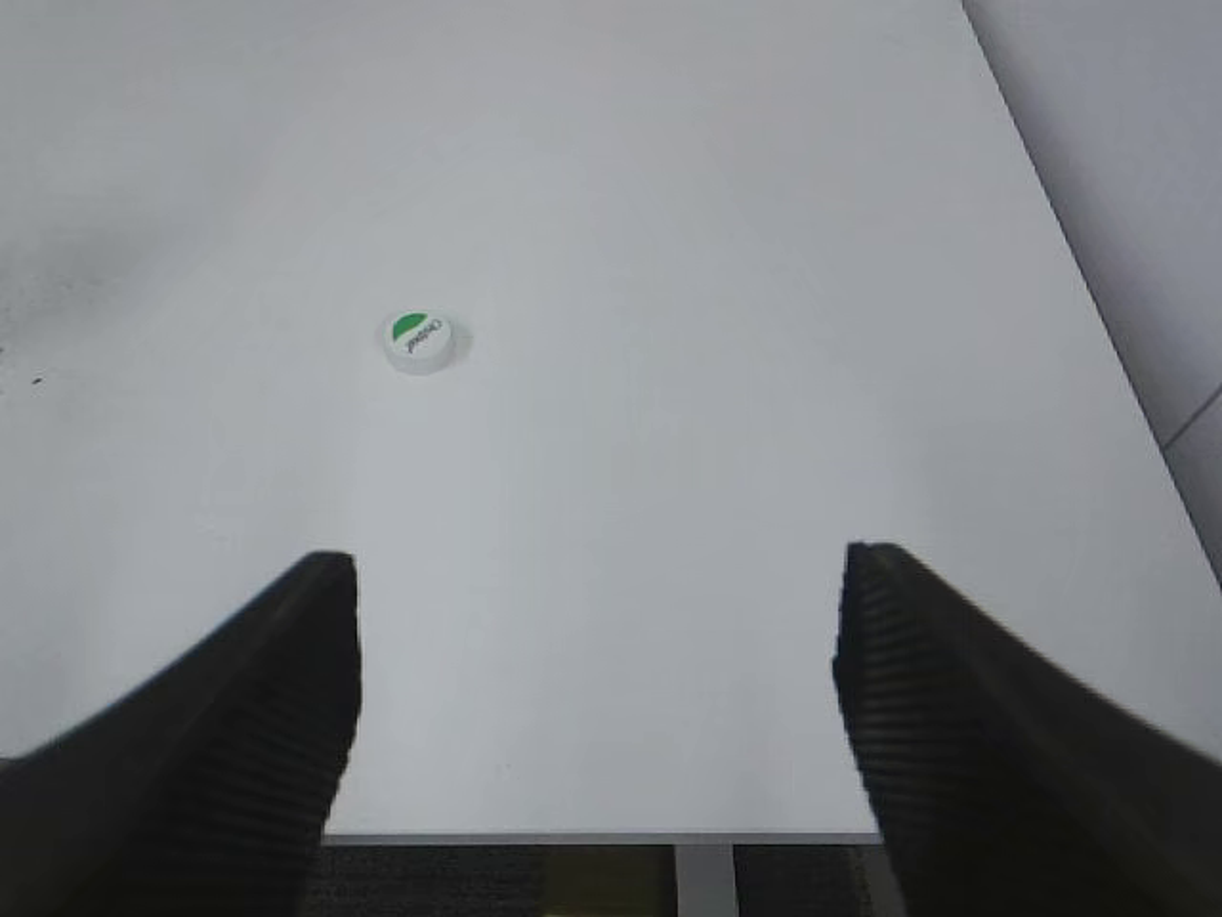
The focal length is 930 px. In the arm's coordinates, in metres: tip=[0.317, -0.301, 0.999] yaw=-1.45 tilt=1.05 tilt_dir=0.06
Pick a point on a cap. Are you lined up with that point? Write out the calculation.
Cap: pixel (422, 339)
Spot straight below the gripper: (520, 910)
Offset right in the image ~ -0.054 m
Offset up in the image ~ 0.231 m
Image right, in the arm's axes = (cos(yaw), sin(yaw)) = (cos(-1.45), sin(-1.45)) = (0.121, -0.993)
Image up, in the arm's axes = (-sin(yaw), cos(yaw)) = (0.993, 0.121)
Move = offset right * image right + offset up * image up = -0.054 * (0.121, -0.993) + 0.231 * (0.993, 0.121) = (0.223, 0.082) m
Target = tip + move = (0.317, -0.301) + (0.223, 0.082) = (0.540, -0.219) m
Length of the move = sqrt(0.223**2 + 0.082**2) = 0.238 m
Lined up (within 0.02 m)? 0.238 >= 0.02, so no
